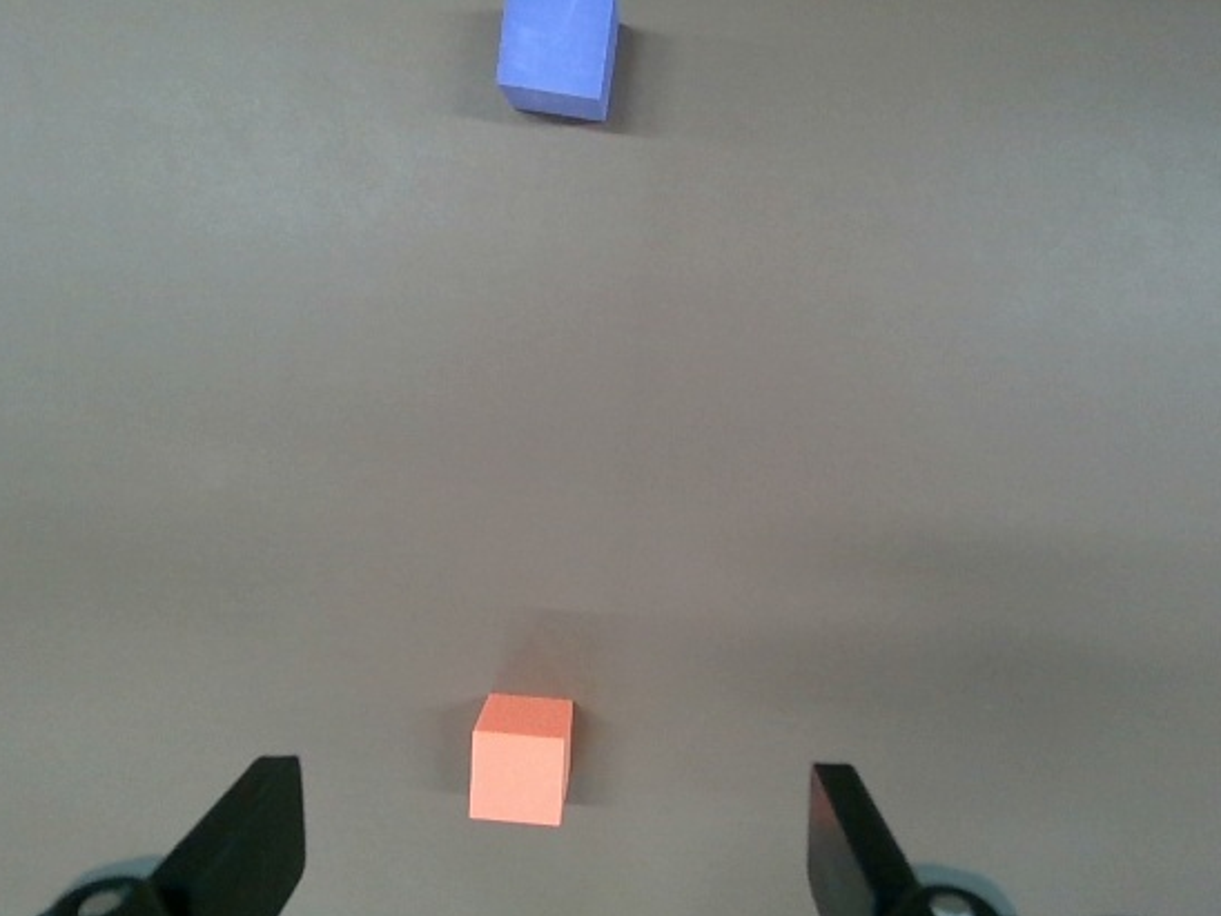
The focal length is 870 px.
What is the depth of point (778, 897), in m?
0.639
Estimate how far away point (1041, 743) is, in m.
0.611
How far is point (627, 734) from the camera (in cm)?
61.9
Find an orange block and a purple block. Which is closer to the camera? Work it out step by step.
Orange block: pixel (524, 756), depth ≈ 56.1 cm
Purple block: pixel (560, 47), depth ≈ 48.2 cm
Comparison: 48.2 < 56.1
Answer: purple block
